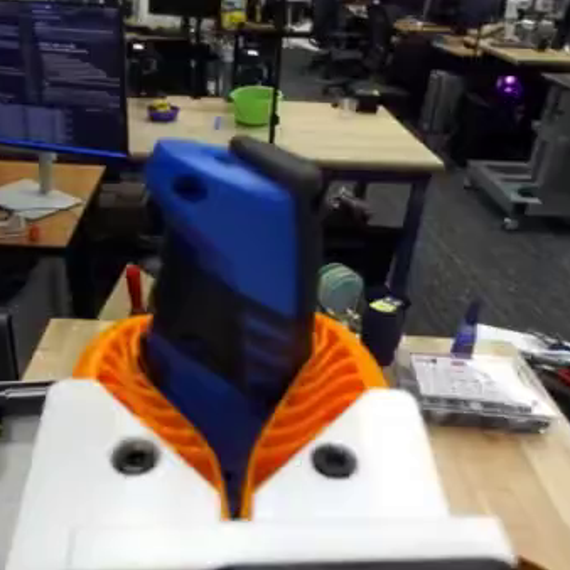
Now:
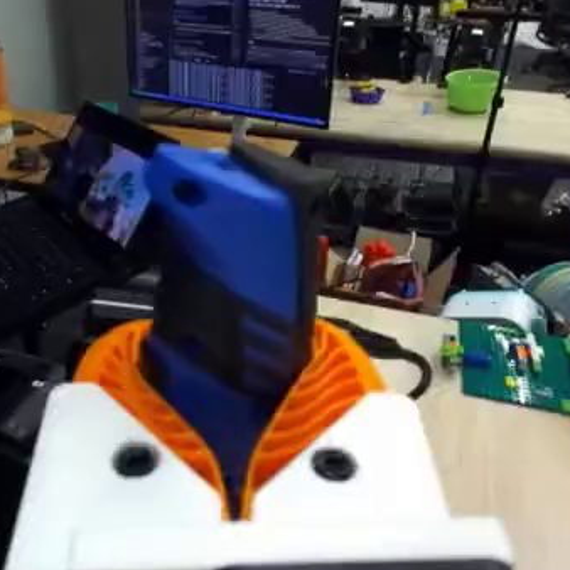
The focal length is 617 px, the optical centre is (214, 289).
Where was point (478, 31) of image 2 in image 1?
[253, 52]
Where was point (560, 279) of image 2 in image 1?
[330, 278]
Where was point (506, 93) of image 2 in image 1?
[282, 108]
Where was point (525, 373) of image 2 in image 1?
hidden
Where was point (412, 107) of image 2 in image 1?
[205, 122]
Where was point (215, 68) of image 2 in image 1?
[13, 107]
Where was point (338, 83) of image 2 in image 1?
[134, 102]
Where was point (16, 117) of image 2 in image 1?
out of view
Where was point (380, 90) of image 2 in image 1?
[175, 108]
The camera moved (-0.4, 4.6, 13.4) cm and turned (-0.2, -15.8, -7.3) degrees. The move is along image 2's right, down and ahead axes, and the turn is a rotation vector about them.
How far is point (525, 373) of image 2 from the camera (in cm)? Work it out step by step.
Match in image 1: hidden, so can't triangulate
Depth ≈ 77.5 cm
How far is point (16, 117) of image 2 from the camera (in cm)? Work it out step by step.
Match in image 1: out of view, so can't triangulate
Depth ≈ 217.0 cm
